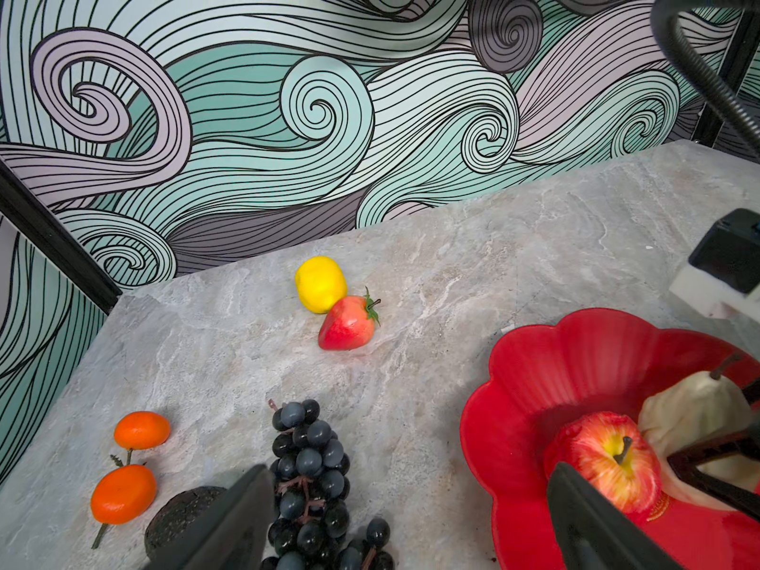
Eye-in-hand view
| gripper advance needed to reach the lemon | 30.6 centimeters |
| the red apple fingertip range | 18.5 centimeters |
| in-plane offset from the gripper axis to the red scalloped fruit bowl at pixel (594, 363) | 17.7 centimeters to the right and 10.7 centimeters down |
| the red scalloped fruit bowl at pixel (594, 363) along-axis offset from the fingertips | 18.1 centimeters |
